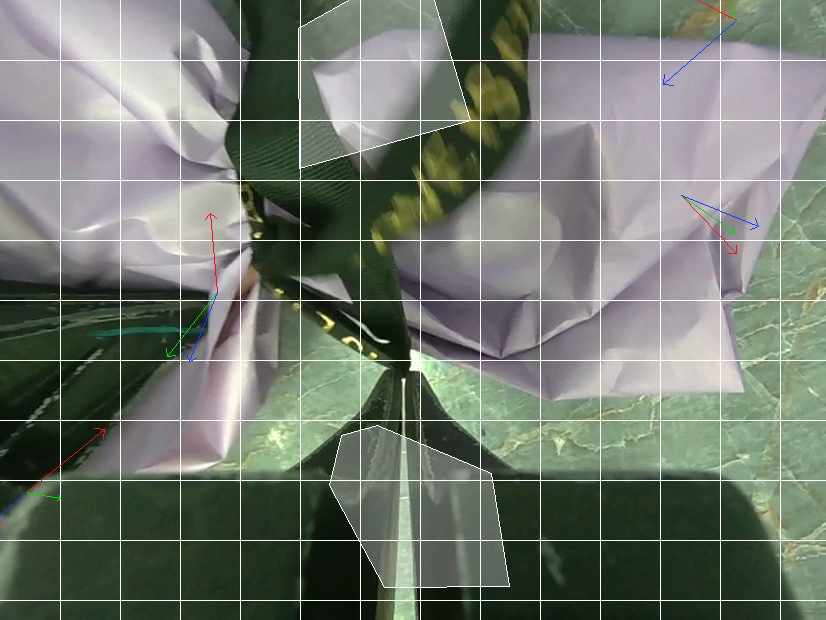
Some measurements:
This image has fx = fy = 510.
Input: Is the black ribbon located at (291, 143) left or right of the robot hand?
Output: left
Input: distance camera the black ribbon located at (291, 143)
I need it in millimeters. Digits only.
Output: 119
